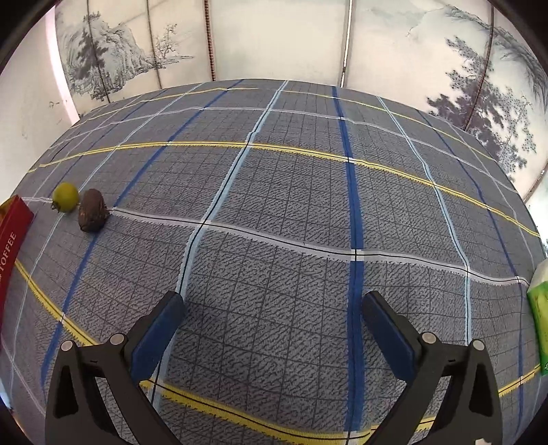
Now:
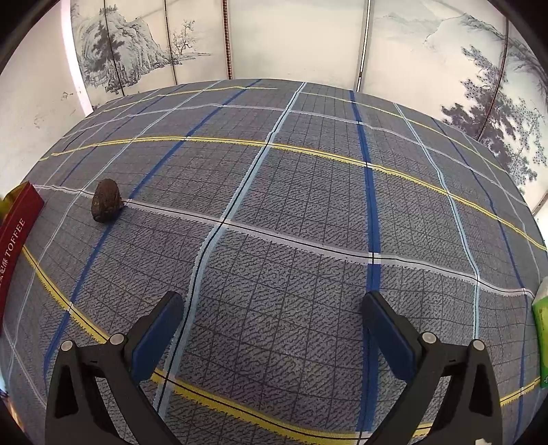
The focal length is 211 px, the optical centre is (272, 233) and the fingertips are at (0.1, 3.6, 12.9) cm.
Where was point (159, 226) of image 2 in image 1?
[144, 235]
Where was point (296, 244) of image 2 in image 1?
[277, 243]
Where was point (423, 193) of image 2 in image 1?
[408, 186]
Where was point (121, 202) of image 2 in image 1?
[106, 211]
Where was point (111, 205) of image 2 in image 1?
[96, 215]
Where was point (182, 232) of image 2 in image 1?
[165, 239]
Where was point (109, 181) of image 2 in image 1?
[93, 191]
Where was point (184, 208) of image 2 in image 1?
[166, 214]
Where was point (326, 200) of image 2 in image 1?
[307, 197]
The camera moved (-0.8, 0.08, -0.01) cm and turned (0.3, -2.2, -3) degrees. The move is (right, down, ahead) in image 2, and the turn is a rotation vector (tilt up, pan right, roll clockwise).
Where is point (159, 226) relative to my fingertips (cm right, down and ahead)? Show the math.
Same point in image 1: (144, 235)
Lens distortion: too large to triangulate
Depth by eye ~ 14.4 cm
Right of the camera ~ -8.6 cm
Down from the camera ~ -0.5 cm
From the fingertips = (right, down, depth) - fingertips = (-8.6, -0.5, 14.4) - (0.1, 3.6, 12.9) = (-8.7, -4.1, 1.5) cm
Between the fingers? no
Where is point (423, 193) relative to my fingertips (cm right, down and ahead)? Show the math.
Same point in image 1: (408, 186)
Lens distortion: too large to triangulate
Depth by eye ~ 16.7 cm
Right of the camera ~ 14.9 cm
Down from the camera ~ -3.9 cm
From the fingertips = (right, down, depth) - fingertips = (14.9, -3.9, 16.7) - (0.1, 3.6, 12.9) = (14.8, -7.5, 3.8) cm
Between the fingers? no
